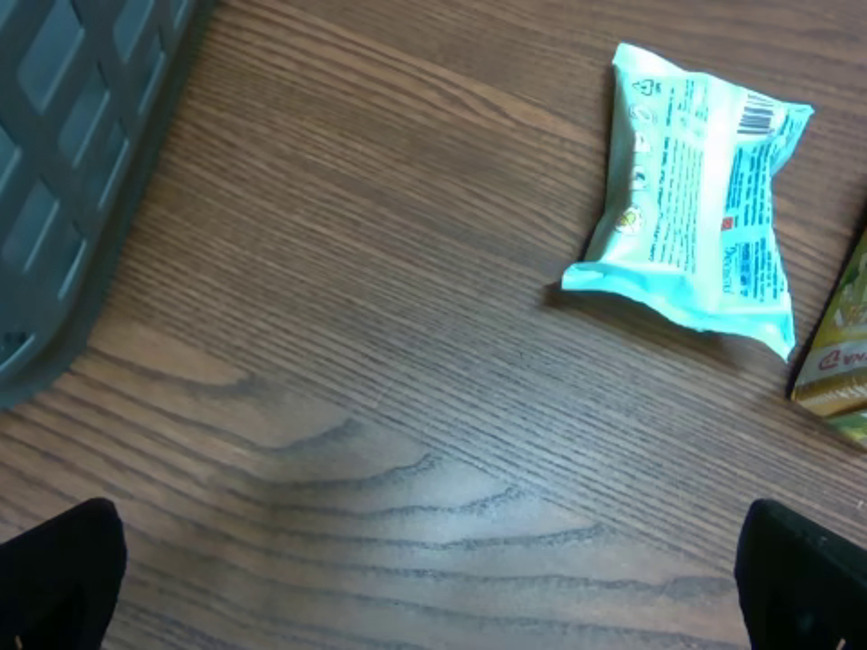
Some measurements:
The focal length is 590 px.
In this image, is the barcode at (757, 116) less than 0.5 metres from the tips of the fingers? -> yes
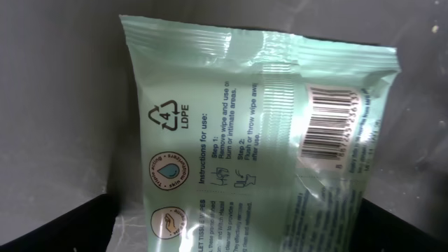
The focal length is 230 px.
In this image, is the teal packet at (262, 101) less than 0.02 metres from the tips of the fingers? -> no
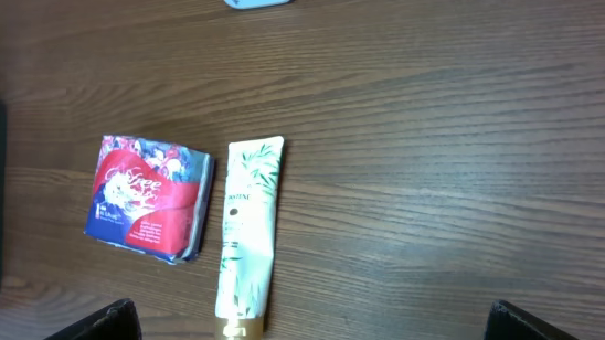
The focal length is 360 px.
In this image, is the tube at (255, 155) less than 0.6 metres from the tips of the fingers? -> yes
